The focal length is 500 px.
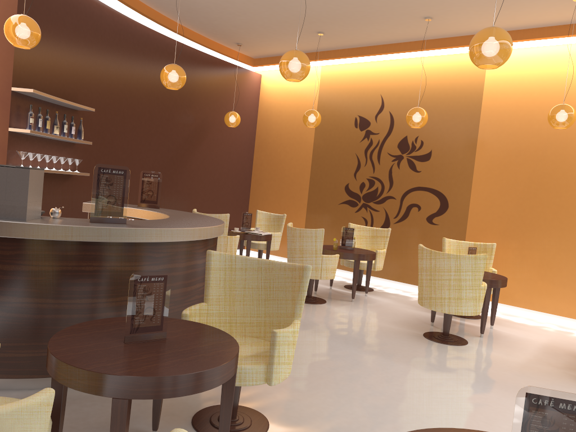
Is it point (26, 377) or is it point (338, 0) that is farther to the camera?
point (338, 0)

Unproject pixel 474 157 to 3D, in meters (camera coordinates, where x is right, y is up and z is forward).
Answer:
(2.88, 0.90, 7.71)

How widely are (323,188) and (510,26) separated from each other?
4.09 meters

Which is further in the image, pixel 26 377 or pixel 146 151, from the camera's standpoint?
pixel 146 151

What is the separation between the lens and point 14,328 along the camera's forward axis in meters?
3.16

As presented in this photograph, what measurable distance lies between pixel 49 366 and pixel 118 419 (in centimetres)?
42

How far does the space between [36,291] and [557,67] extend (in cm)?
711

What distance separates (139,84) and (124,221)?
16.1 feet

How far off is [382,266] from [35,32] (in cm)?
561

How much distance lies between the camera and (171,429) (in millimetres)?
2928

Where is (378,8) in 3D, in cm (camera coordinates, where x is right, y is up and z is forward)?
(122, 278, 670)

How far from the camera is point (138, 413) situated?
10.1 feet

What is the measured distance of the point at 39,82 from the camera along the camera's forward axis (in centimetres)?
596

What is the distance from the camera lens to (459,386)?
4.10 m

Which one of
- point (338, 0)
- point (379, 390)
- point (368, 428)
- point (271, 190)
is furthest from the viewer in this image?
point (271, 190)

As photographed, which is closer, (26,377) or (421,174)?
(26,377)

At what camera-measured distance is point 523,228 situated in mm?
7261

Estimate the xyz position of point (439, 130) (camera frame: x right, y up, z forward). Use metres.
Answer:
(2.45, 1.38, 8.06)

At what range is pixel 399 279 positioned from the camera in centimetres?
844

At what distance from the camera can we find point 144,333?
2.39 m

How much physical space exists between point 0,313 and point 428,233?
648 cm

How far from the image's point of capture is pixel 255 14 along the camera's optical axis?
7.43m

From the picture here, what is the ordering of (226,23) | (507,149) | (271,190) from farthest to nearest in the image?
(271,190) → (226,23) → (507,149)
